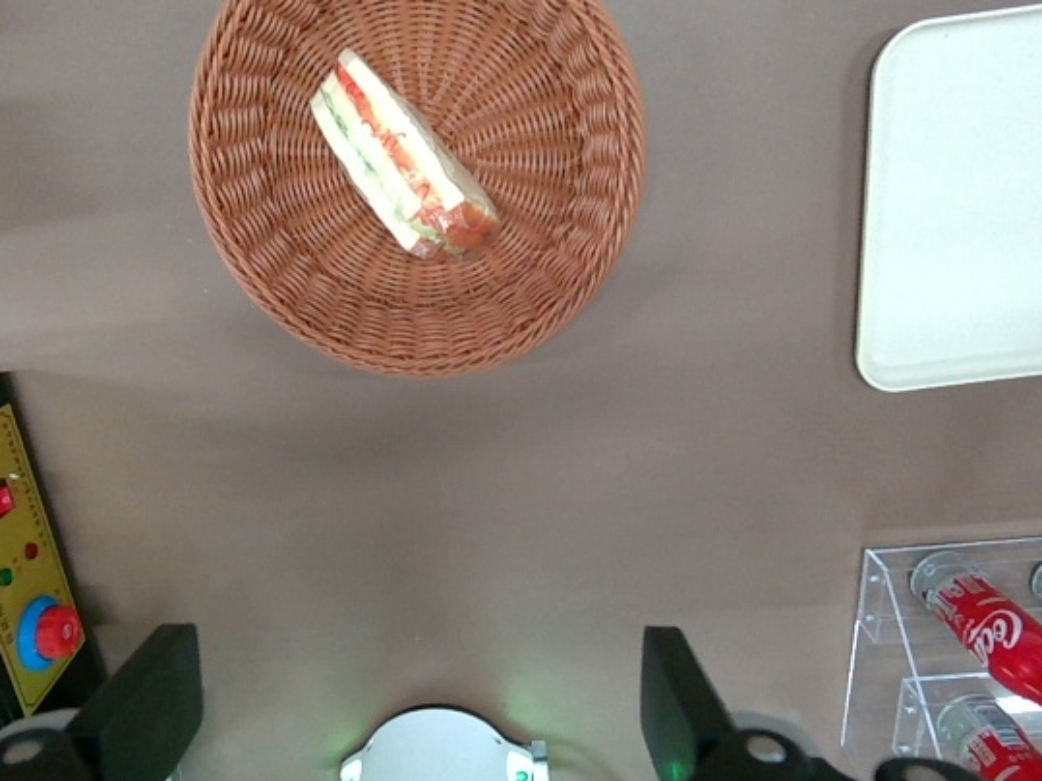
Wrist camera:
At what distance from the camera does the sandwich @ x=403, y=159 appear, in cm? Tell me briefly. The sandwich @ x=403, y=159 appears at a camera distance of 43.7 centimeters.
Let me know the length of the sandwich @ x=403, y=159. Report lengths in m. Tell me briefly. The real-world length of the sandwich @ x=403, y=159 comes to approximately 0.143 meters.
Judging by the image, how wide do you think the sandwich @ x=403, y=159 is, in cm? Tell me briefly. The sandwich @ x=403, y=159 measures 5.6 centimeters across.
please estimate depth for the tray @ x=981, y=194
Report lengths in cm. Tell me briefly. From where the picture was taken, the tray @ x=981, y=194 is about 54.0 centimeters away.
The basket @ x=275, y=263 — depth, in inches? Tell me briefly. The distance from the camera to the basket @ x=275, y=263 is 20.8 inches.
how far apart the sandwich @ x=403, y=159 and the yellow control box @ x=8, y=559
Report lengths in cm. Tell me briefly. The 3D distance between the sandwich @ x=403, y=159 and the yellow control box @ x=8, y=559 comes to 43.2 centimeters.
